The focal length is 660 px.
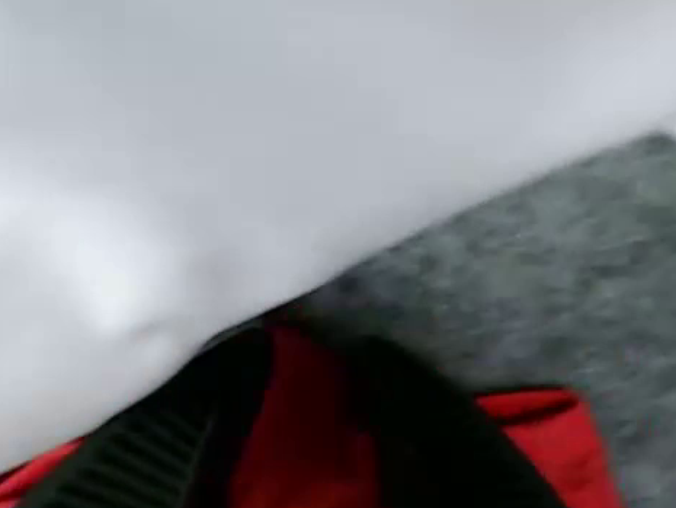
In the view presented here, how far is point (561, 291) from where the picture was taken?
108 mm

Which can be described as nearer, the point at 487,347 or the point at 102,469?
the point at 102,469

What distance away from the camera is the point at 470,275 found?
10.8cm

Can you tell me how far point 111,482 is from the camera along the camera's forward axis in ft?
0.294

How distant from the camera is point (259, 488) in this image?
0.131 metres

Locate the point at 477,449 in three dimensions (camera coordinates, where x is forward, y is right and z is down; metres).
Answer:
(0.095, 0.020, 0.027)

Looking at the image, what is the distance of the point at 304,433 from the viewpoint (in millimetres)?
126

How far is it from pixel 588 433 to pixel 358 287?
51 mm

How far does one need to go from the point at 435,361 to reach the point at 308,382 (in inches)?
0.91

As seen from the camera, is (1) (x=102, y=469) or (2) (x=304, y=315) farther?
(2) (x=304, y=315)

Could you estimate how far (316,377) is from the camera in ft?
0.399

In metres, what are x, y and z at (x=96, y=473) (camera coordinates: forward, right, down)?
(0.091, -0.033, 0.030)

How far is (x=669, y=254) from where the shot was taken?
103 mm

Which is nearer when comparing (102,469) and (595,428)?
(102,469)

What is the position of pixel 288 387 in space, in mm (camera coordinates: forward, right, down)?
(123, -9, 25)

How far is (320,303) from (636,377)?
55 millimetres

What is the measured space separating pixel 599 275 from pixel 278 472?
0.069 metres

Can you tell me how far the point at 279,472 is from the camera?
0.130 m

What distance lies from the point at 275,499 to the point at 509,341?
57 mm

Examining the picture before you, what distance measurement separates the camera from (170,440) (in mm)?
97
